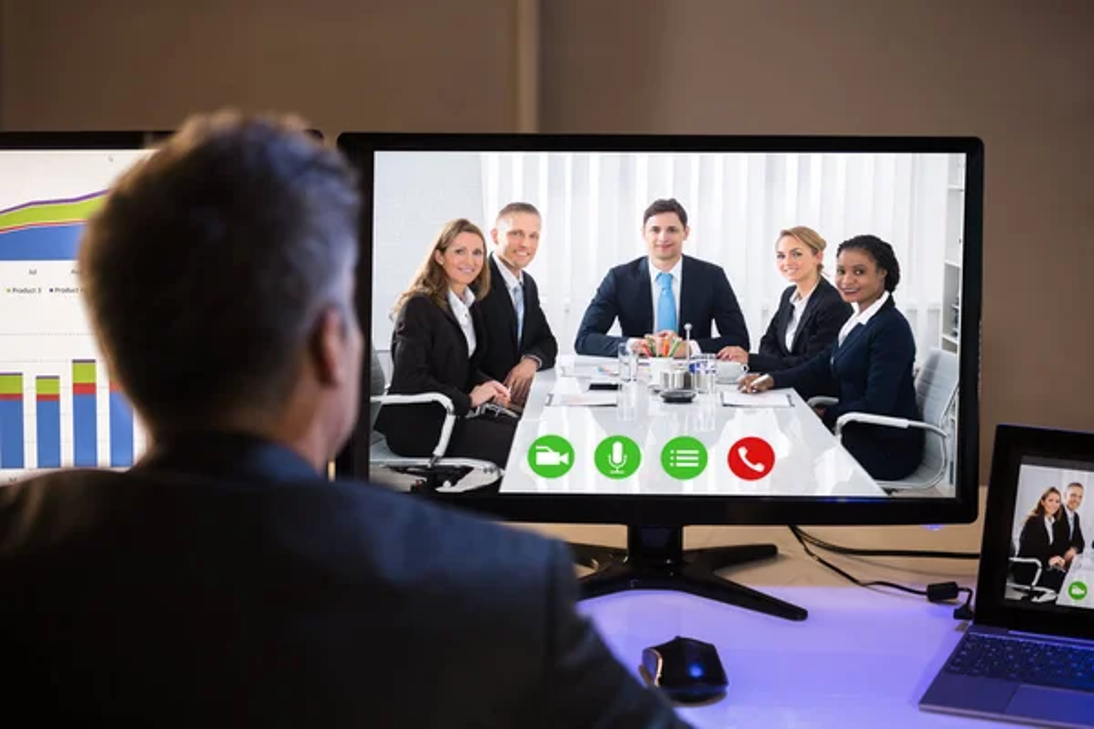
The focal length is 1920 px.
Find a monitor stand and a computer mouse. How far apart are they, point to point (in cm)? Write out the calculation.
Monitor stand: at (677, 569), depth ≈ 191.3 cm
Computer mouse: at (686, 669), depth ≈ 164.6 cm
Gap in the image plane ≈ 5.8 cm
Depth gap = 191.3 − 164.6 = 26.7 cm
Distance = √(gap in the image plane² + depth gap²) = √(5.8² + 26.7²) = 27.3 cm
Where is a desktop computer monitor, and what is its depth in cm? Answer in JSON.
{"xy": [710, 308], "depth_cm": 181.8}
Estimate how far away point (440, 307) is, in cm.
183.5
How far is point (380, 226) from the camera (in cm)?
183.5
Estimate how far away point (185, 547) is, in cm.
115.9
